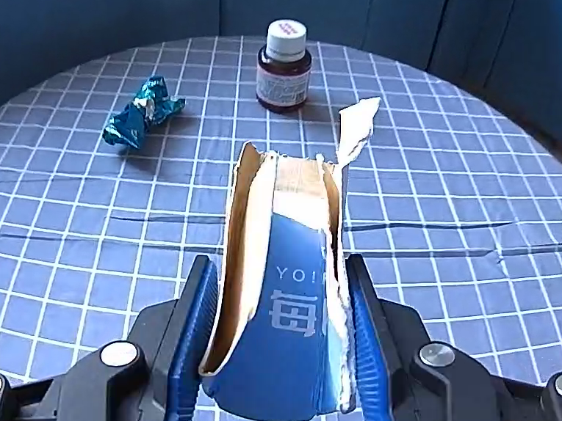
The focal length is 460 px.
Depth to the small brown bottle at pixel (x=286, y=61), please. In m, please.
0.353

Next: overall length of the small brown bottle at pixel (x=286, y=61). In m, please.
0.076

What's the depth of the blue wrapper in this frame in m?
0.339

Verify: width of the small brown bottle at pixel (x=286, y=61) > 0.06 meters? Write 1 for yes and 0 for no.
0

